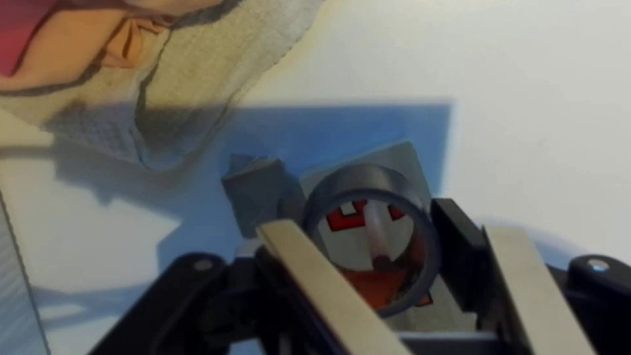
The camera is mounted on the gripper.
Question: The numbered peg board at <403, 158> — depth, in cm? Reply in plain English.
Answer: The numbered peg board at <403, 158> has a depth from the camera of 21.2 cm.

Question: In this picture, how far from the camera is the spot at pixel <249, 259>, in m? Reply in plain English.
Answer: From the lens, the spot at pixel <249, 259> is about 0.128 m away.

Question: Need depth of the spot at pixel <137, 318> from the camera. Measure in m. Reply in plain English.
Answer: The camera is separated from the spot at pixel <137, 318> by 0.091 m.

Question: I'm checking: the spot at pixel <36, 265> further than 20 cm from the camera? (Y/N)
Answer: Y

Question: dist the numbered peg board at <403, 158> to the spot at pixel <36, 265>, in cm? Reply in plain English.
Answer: As the crow flies, the numbered peg board at <403, 158> to the spot at pixel <36, 265> is 20.2 cm.

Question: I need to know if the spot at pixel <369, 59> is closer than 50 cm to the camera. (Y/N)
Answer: Y

